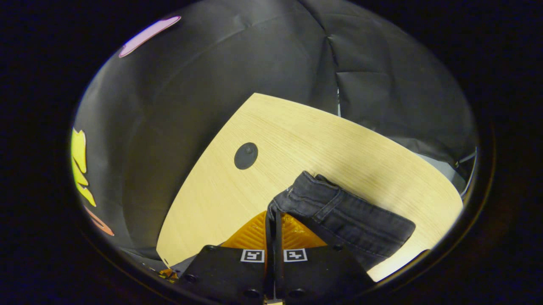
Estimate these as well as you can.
How far does the camera sit from pixel (x=280, y=130)? 241 millimeters
Pixel (x=335, y=123) and pixel (x=234, y=88): which one is nearer to the camera? pixel (x=335, y=123)
I wonder if pixel (x=184, y=118) is further away from the camera than pixel (x=193, y=169). nope
Need depth of pixel (x=293, y=173) from the camera. 193 millimeters
Calculate the distance from pixel (x=193, y=169) to pixel (x=293, y=173). 304 millimeters
What is the distance between the camera and pixel (x=338, y=204)? 130 millimeters
Determine the distance from pixel (x=280, y=130) to pixel (x=335, y=123). 98 millimeters
